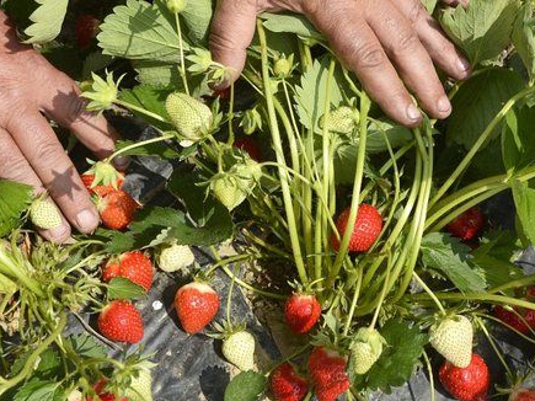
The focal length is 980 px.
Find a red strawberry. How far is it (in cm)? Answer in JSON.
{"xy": [327, 374], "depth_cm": 67.6}
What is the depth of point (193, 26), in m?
0.685
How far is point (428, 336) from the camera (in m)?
0.665
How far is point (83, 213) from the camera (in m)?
0.720
